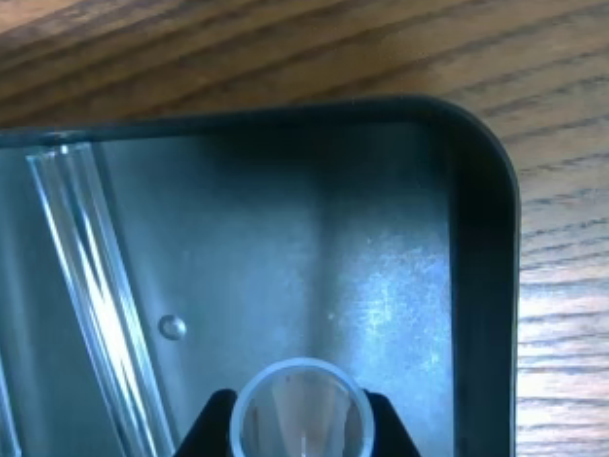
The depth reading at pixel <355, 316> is 17.7 cm.
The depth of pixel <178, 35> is 16.6 cm.
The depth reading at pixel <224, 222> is 17.7 cm.
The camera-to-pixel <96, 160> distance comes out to 17.7 cm.
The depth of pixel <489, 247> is 14.4 cm.
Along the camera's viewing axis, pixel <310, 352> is 18.2 cm out.
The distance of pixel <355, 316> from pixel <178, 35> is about 8.9 cm.
